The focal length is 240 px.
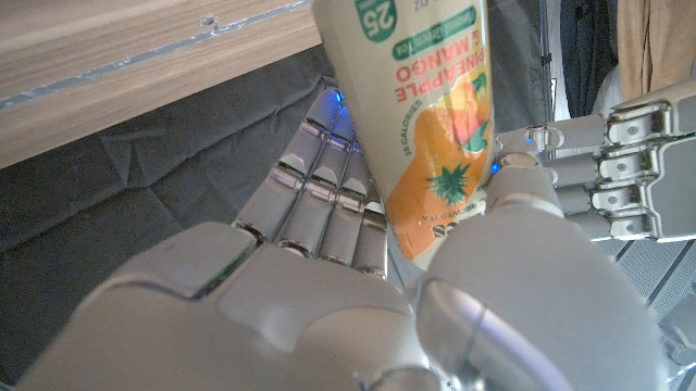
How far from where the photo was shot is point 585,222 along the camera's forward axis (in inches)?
6.86

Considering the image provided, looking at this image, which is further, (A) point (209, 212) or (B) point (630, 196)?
(A) point (209, 212)

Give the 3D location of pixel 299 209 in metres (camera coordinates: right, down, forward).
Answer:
(-0.020, 0.002, 0.092)

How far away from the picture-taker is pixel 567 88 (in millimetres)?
1370

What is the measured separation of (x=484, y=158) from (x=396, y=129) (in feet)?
0.11

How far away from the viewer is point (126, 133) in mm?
418

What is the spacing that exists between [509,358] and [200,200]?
1.836 ft

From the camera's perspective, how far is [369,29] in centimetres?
6.9

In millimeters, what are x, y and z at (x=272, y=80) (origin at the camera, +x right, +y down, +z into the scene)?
(-163, -232, 492)

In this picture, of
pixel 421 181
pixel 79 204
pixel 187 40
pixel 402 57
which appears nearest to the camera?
pixel 402 57

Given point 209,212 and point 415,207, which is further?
point 209,212

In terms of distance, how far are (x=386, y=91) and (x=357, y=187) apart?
40mm

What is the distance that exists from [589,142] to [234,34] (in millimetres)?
326

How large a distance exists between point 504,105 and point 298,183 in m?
0.94

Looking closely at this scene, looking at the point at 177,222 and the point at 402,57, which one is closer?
the point at 402,57

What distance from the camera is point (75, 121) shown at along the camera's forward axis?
29.3cm

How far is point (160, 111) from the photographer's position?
43.0 cm

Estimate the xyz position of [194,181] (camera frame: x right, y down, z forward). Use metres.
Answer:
(-0.312, -0.040, 0.477)

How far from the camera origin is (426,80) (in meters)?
0.07

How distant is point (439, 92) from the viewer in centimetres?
7.5

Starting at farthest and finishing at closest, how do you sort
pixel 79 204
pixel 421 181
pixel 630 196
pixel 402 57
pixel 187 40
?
1. pixel 79 204
2. pixel 187 40
3. pixel 630 196
4. pixel 421 181
5. pixel 402 57

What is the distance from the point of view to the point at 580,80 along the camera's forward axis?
1.35 m
